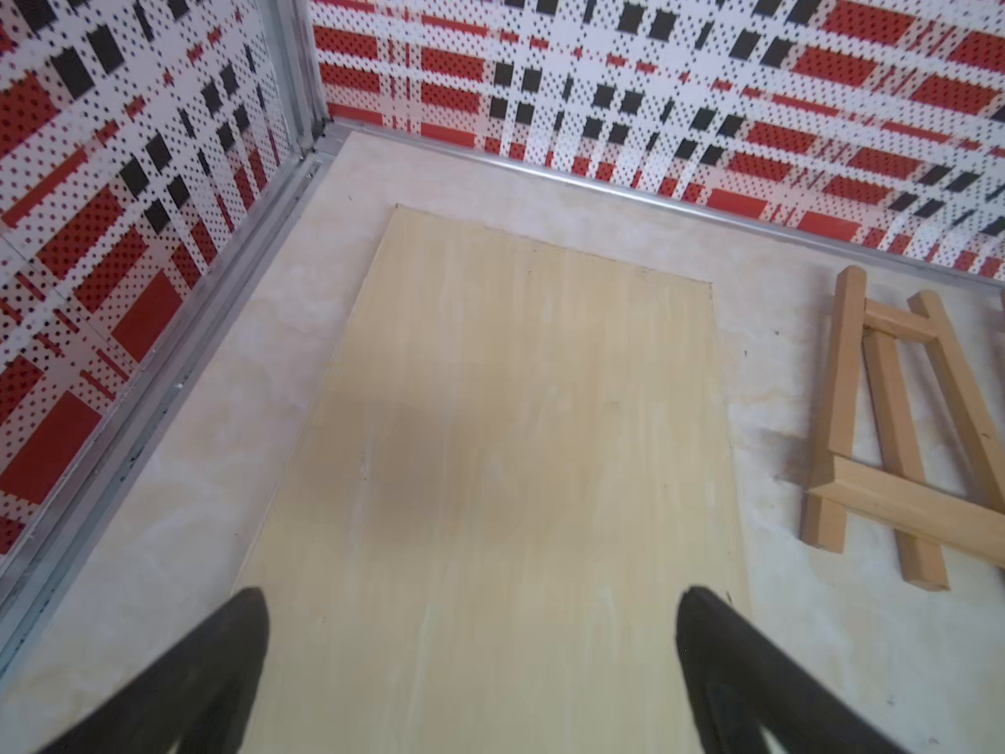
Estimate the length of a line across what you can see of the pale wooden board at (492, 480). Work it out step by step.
Real size ≈ 31.1 cm
Edges: (283, 480), (733, 480)
Size in the image = 733 - 283 = 450 px
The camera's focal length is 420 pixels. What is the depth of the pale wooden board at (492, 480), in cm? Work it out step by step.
Distance = focal length * real size / size in the image = 420 * 31.1 / 450 = 29.0 cm
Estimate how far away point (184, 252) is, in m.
0.383
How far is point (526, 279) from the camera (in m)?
0.374
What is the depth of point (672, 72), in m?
0.423
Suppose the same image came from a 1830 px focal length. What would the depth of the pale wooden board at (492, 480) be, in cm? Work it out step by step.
Distance = focal length * real size / size in the image = 1830 * 31.1 / 450 = 126.5 cm
